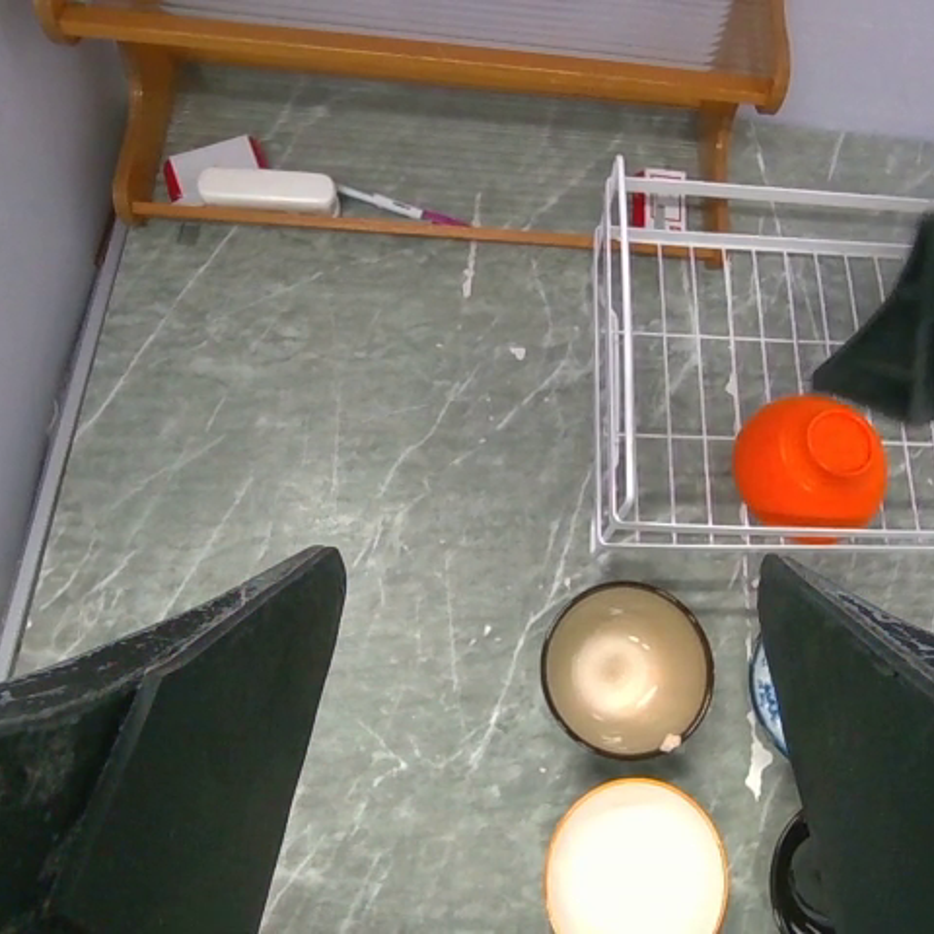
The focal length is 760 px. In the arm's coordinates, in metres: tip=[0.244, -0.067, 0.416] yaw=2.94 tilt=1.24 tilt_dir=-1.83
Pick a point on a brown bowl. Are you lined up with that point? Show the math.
Brown bowl: pixel (627, 652)
Where the gripper would land if lowered straight down: (479, 706)
Error right in the image ≈ 0.102 m
Error up in the image ≈ 0.037 m
Image right, in the arm's axes = (cos(yaw), sin(yaw)) = (cos(2.94), sin(2.94)) = (-0.980, 0.200)
Image up, in the arm's axes = (-sin(yaw), cos(yaw)) = (-0.200, -0.980)
Move = error right · image right + error up · image up = 0.102 · (-0.980, 0.200) + 0.037 · (-0.200, -0.980) = (-0.107, -0.016) m
Goal = tip + move = (0.244, -0.067) + (-0.107, -0.016) = (0.137, -0.083) m
Distance to move = √((-0.107)² + (-0.016)²) = 0.108 m
Lined up (within 0.02 m)? 0.108 ≥ 0.02, so no
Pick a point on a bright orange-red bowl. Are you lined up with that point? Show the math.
Bright orange-red bowl: pixel (810, 456)
Where the gripper would land if lowered straight down: (479, 706)
Error right in the image ≈ 0.207 m
Error up in the image ≈ 0.155 m
Image right, in the arm's axes = (cos(yaw), sin(yaw)) = (cos(2.94), sin(2.94)) = (-0.980, 0.200)
Image up, in the arm's axes = (-sin(yaw), cos(yaw)) = (-0.200, -0.980)
Move = error right · image right + error up · image up = 0.207 · (-0.980, 0.200) + 0.155 · (-0.200, -0.980) = (-0.234, -0.111) m
Goal = tip + move = (0.244, -0.067) + (-0.234, -0.111) = (0.010, -0.178) m
Distance to move = √((-0.234)² + (-0.111)²) = 0.259 m
Lined up (within 0.02 m)? 0.259 ≥ 0.02, so no
